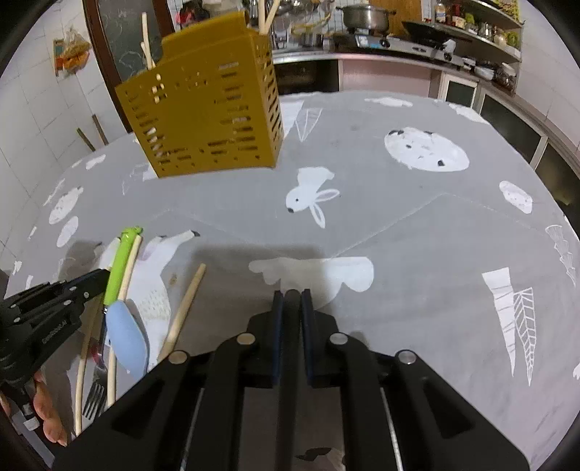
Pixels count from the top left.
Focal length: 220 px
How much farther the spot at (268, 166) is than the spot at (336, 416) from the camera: 12.3 centimetres.
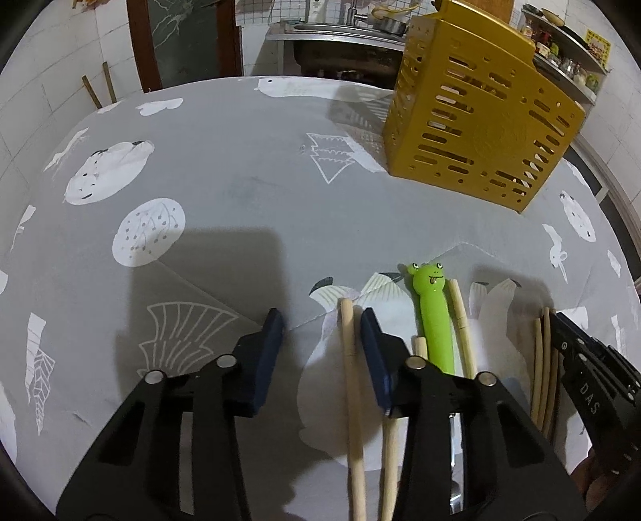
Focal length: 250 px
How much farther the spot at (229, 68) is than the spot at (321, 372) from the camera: 92.3 centimetres.
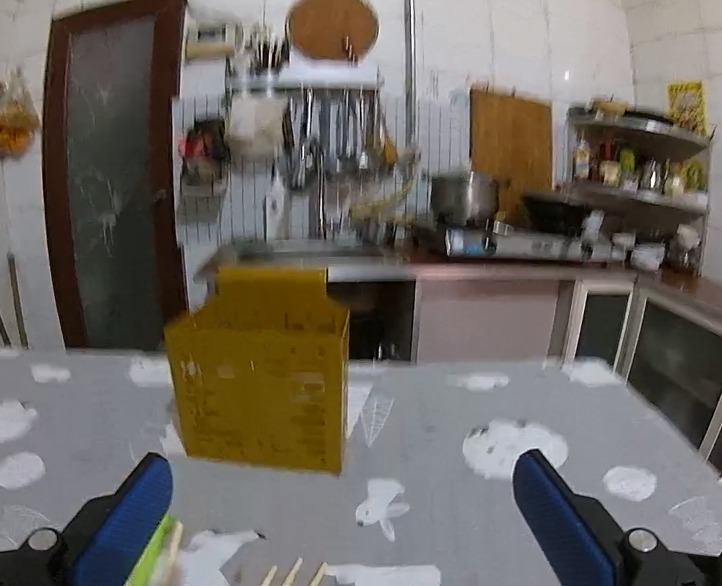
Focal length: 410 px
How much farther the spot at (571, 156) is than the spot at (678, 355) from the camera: 62.3 centimetres.
